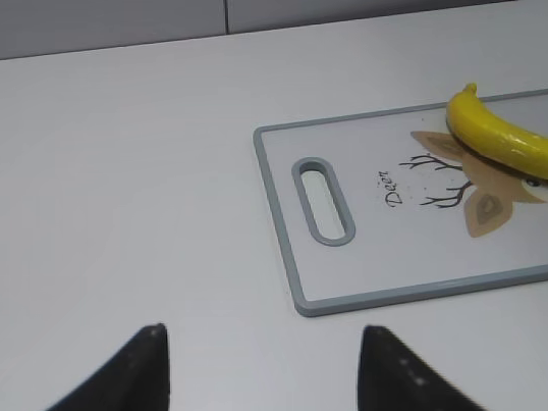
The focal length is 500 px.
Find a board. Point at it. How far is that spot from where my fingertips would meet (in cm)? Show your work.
Where the fingertips would meet: at (261, 375), depth ≈ 12.0 cm
Board: at (383, 256), depth ≈ 40.1 cm
Forward = object depth - fingertip depth = 40.1 - 12.0 = 28.1 cm
Right of the fingertips ≈ 10.4 cm
Down from the fingertips ≈ -1.2 cm
Total distance = sqrt(forward^2 + right^2 + down^2) = sqrt(28.1^2 + 10.4^2 + (-1.2)^2) = 30.0 cm
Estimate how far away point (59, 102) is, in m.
0.557
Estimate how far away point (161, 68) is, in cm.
59.8
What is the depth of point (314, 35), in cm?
64.0
